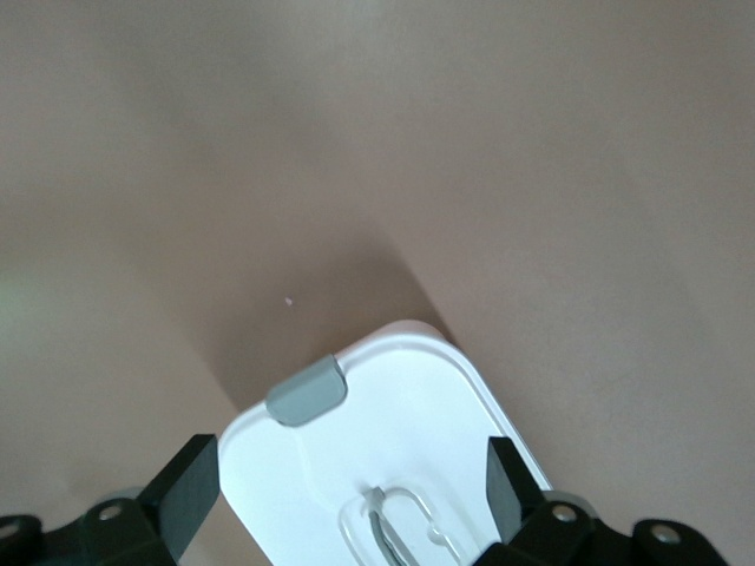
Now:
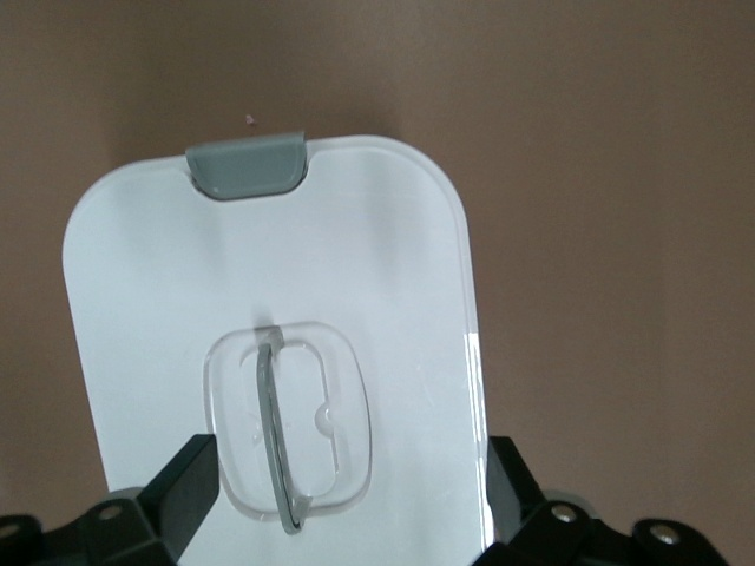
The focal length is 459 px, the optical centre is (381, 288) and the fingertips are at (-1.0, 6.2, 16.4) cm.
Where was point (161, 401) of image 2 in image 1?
[323, 560]
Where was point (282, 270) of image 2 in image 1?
[361, 452]
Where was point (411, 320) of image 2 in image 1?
[464, 451]
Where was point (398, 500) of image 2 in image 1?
out of view
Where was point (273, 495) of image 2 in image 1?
out of view
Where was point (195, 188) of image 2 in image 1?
[281, 424]
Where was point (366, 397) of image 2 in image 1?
[457, 510]
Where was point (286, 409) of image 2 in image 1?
[406, 537]
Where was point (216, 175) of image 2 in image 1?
[290, 412]
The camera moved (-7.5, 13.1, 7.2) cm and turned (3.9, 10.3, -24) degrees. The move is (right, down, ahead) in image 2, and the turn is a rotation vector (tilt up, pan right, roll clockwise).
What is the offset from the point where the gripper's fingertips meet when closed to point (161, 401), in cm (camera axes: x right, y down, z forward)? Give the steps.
Same point in image 1: (323, 560)
Lens distortion: small
Corrected for the turn = (323, 560) rotated by (-3.9, -10.3, 24) degrees = (107, 551)
Parallax in y = 551 − 401 = 150 px
Pixels from centre = 551 − 288 = 263 px
Depth = (focal length × move down − pixels from centre × move ahead) ÷ parallax = (459 × 13.1 − 263 × 7.2) ÷ 150 = (6012.9 − 1893.6) ÷ 150 = 4119.3 ÷ 150 = 27.5 cm
Right of the camera ≈ -13.3 cm
Down from the camera ≈ 6.9 cm
Offset = (right, down, depth) − fingertips = (-13.3, 6.9, 27.5) − (-1.0, 6.2, 16.4) = (-12.3, 0.7, 11.1) cm
Would the fingertips close on that exact spot? no
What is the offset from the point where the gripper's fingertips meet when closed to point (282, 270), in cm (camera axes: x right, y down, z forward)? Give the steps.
Same point in image 1: (361, 452)
Lens distortion: small
Corrected for the turn = (361, 452) rotated by (-3.9, -10.3, 24) degrees = (201, 453)
Parallax in y = 453 − 270 = 183 px
Pixels from centre = 453 − 288 = 165 px
Depth = (focal length × move down − pixels from centre × move ahead) ÷ parallax = (459 × 13.1 − 165 × 7.2) ÷ 183 = (6012.9 − 1188) ÷ 183 = 4824.9 ÷ 183 = 26.4 cm
Right of the camera = (x − centre x) × depth ÷ focal length = (282 − 381) × 26.4 ÷ 459 = -5.7 cm
Down from the camera = (y − centre y) × depth ÷ focal length = (270 − 288) × 26.4 ÷ 459 = -1.0 cm
Offset = (right, down, depth) − fingertips = (-5.7, -1.0, 26.4) − (-1.0, 6.2, 16.4) = (-4.7, -7.2, 10.0) cm
Would the fingertips close on that exact spot? no
